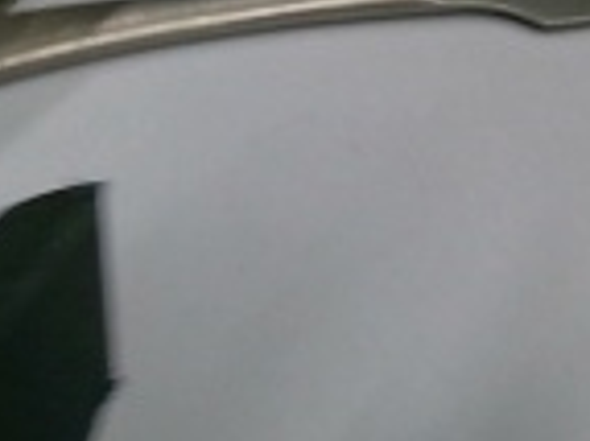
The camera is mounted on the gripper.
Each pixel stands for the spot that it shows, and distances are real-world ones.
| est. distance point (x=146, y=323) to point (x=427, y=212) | 5.9 centimeters |
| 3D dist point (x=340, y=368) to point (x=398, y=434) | 1.5 centimeters |
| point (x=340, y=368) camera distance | 15.6 centimeters |
